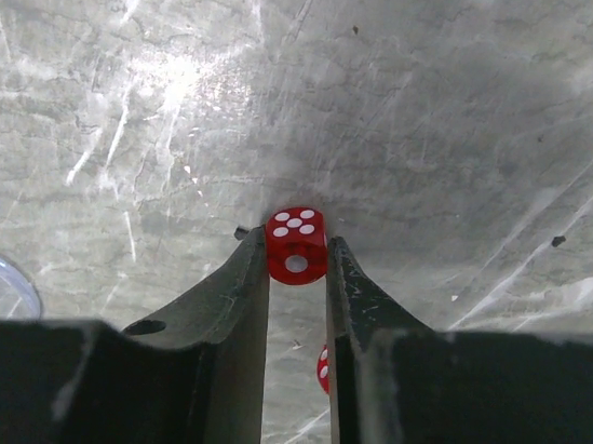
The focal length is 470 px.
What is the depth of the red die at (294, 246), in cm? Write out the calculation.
Physical size ≈ 1.7 cm
Edge pixels: (267, 248), (326, 244)
Size in pixels = sqrt((326 - 267)^2 + (248 - 244)^2) = 59 px
Distance = focal length * physical size / size in pixels = 470 * 1.7 / 59 = 13.5 cm
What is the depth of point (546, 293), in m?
0.16
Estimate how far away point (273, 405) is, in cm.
7.0
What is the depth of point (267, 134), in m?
0.14
